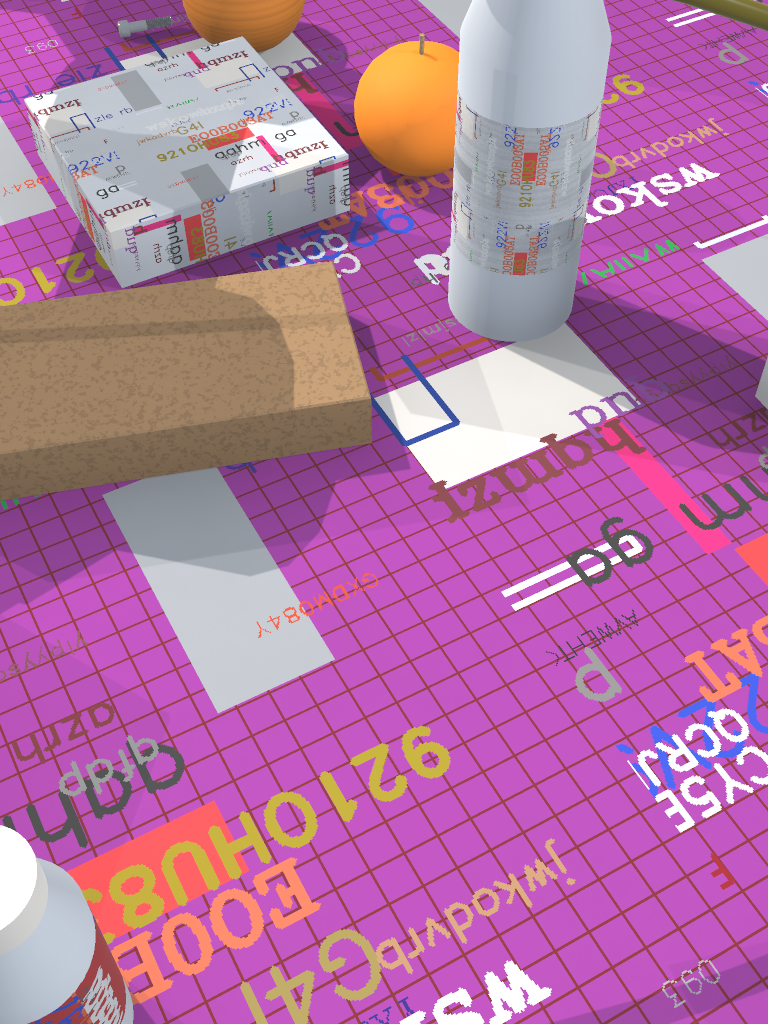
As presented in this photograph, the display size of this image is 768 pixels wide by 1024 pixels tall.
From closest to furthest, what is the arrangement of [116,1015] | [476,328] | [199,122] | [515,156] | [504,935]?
1. [116,1015]
2. [504,935]
3. [515,156]
4. [476,328]
5. [199,122]

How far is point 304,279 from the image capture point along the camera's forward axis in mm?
574

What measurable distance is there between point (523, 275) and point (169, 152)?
0.195 meters

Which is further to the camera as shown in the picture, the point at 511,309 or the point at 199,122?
the point at 199,122

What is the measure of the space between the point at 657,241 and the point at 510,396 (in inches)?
5.32

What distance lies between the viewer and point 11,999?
0.321m

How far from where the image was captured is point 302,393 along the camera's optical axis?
0.528 meters

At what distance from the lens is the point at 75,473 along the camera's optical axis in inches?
20.68

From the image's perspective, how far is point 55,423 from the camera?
1.698 feet

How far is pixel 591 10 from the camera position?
47.8 centimetres

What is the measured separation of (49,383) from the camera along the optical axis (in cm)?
53.2

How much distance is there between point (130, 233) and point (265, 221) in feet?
0.233

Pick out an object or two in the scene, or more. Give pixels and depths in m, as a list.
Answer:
- box [188,158]: 0.622 m

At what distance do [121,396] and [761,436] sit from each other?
27.6cm

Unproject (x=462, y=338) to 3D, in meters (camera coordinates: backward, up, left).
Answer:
(-0.591, 0.081, -0.037)

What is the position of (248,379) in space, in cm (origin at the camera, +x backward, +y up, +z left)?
(-53.3, 5.6, 5.7)

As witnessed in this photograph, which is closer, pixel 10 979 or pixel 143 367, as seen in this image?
pixel 10 979

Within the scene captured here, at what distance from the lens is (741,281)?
2.020ft
